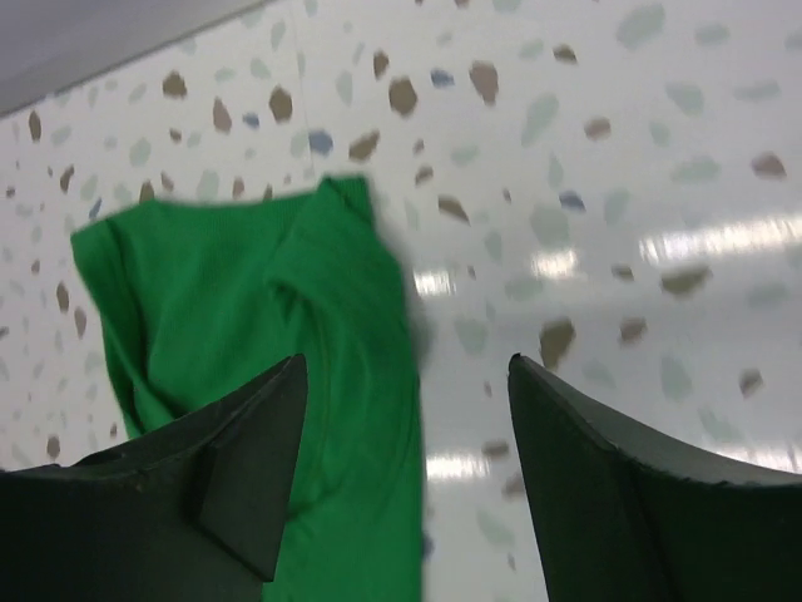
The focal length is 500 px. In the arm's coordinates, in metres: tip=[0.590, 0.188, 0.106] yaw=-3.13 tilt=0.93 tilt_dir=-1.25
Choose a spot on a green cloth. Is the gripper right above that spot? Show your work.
Green cloth: pixel (207, 294)
Where the gripper would land: (481, 345)
Error right in the picture ≈ -0.160 m
Error up in the picture ≈ 0.025 m
Picture right, in the arm's axes = (cos(yaw), sin(yaw)) = (cos(-3.13), sin(-3.13)) = (-1.000, -0.012)
Picture up, in the arm's axes = (-sin(yaw), cos(yaw)) = (0.012, -1.000)
Move = error right * picture right + error up * picture up = -0.160 * (-1.000, -0.012) + 0.025 * (0.012, -1.000) = (0.160, -0.023) m
Target = tip + move = (0.590, 0.188) + (0.160, -0.023) = (0.750, 0.165) m
Length of the move = sqrt(0.160^2 + (-0.023)^2) = 0.162 m
Lined up (within 0.02 m)? 0.162 >= 0.02, so no
